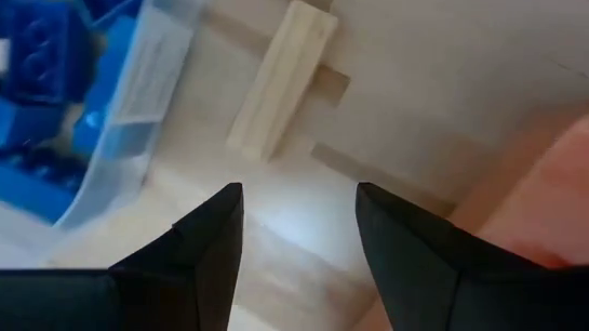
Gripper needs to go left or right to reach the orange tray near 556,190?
right

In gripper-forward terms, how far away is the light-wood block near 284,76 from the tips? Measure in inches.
roughly 2.6 inches

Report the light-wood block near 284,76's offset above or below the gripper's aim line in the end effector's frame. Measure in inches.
up 1.1 inches

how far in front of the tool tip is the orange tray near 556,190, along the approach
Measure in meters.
roughly 0.041 meters

